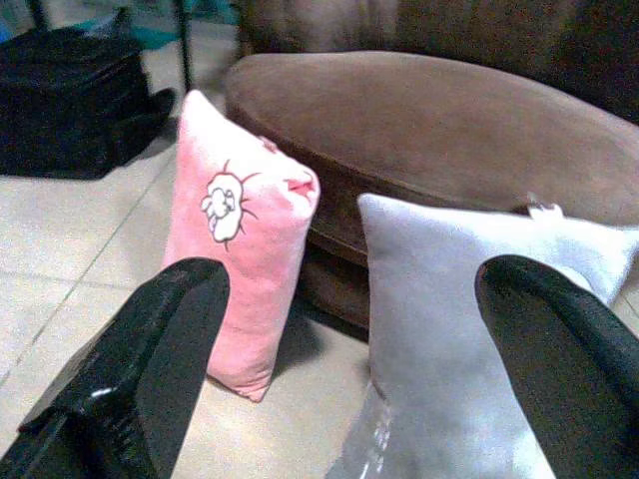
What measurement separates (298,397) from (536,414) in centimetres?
59.2

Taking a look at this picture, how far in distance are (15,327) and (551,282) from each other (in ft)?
2.79

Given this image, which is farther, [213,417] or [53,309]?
[53,309]

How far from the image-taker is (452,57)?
0.86m

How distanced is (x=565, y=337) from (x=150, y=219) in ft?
3.20

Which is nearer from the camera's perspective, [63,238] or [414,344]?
[414,344]

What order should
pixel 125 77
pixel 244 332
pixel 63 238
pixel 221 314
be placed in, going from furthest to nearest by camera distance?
1. pixel 125 77
2. pixel 63 238
3. pixel 244 332
4. pixel 221 314

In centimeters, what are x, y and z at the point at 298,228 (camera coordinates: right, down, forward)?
(-2.7, -1.4, 46.8)

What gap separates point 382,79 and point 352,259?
265 mm

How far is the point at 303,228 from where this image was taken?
0.47 metres

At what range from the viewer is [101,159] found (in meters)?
1.04

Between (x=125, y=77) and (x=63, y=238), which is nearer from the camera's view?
(x=63, y=238)

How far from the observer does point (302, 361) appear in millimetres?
677

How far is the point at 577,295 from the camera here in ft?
0.25

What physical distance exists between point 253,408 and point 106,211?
61.3cm

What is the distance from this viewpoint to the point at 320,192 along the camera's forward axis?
54.1 centimetres

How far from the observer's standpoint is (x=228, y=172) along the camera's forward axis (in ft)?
1.54

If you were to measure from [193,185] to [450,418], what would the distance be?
402mm

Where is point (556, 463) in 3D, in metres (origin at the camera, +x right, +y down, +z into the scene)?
(0.044, 0.042, 0.075)

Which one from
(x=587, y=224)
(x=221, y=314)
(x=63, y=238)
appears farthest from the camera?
(x=63, y=238)

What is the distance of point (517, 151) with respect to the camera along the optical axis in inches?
18.94

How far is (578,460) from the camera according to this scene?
6.9cm

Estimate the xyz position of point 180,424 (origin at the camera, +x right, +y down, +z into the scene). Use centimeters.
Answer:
(-2.6, 3.4, 7.6)
